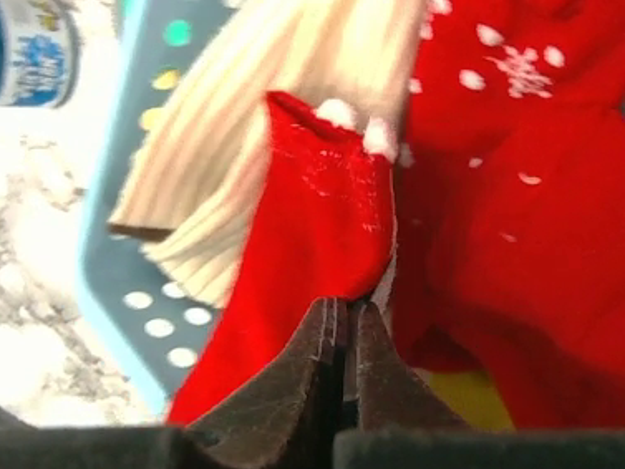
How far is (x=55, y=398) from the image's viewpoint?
469mm

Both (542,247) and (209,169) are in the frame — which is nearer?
(542,247)

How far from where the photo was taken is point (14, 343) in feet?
1.657

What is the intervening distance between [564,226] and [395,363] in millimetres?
45

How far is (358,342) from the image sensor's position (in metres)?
0.113

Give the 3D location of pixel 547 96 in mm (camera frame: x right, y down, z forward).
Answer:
(52, -30, 139)

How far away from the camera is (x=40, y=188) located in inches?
17.34

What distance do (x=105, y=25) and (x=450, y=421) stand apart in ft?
1.115

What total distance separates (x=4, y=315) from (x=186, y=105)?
15.08 inches

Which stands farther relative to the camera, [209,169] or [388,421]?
[209,169]

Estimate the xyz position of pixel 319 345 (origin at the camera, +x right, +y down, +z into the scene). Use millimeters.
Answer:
(1, 19, 112)

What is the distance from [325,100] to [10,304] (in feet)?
1.288

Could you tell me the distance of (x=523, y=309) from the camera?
123 millimetres

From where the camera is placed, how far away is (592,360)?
10.5 centimetres

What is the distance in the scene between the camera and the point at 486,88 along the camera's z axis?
6.06 inches

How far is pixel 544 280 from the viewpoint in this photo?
119 millimetres

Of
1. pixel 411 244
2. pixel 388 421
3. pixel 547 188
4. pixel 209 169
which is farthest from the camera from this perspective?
pixel 209 169

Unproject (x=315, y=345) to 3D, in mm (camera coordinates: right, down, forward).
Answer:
(1, 19, 112)

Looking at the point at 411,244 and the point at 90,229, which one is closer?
the point at 411,244

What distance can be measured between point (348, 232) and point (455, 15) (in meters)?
0.058

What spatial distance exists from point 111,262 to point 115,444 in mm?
213

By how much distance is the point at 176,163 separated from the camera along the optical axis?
0.678 feet

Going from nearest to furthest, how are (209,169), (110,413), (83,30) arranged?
(209,169) < (83,30) < (110,413)
